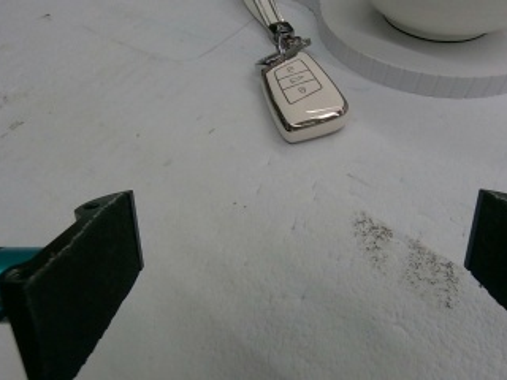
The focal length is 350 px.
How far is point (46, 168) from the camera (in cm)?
19.3
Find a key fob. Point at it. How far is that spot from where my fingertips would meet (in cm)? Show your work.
Where the fingertips would meet: pixel (293, 209), depth ≈ 11.2 cm
Key fob: pixel (306, 102), depth ≈ 19.1 cm
Forward = object depth - fingertip depth = 19.1 - 11.2 = 7.9 cm
Right of the fingertips ≈ 1.4 cm
Down from the fingertips ≈ -5.5 cm
Straight-line distance = sqrt(forward^2 + right^2 + down^2) = sqrt(7.9^2 + 1.4^2 + (-5.5)^2) = 9.7 cm
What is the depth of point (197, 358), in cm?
13.1
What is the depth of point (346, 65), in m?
0.234
